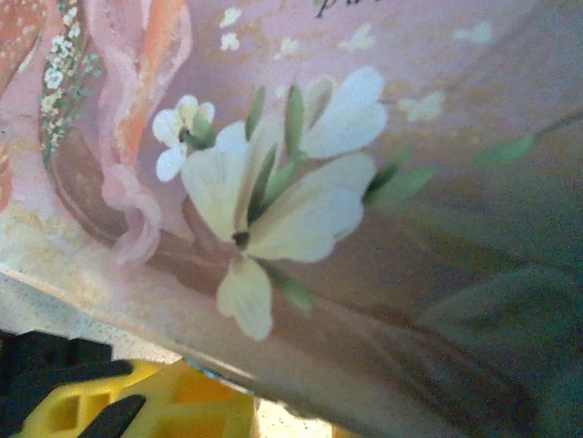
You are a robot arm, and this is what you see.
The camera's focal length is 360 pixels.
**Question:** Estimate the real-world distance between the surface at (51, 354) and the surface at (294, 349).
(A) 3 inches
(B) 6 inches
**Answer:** B

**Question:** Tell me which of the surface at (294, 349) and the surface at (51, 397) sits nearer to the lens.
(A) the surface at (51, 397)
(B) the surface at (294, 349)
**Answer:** B

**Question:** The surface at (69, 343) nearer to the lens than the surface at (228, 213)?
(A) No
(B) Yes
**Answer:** A

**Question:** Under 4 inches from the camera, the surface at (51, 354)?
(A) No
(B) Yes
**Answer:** A

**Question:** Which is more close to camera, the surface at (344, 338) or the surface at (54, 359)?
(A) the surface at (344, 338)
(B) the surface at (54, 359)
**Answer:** A

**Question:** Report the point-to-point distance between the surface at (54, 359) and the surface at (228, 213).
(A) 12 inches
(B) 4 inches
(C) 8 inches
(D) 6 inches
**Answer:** D

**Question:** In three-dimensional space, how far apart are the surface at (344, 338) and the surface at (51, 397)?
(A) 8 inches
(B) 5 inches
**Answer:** B

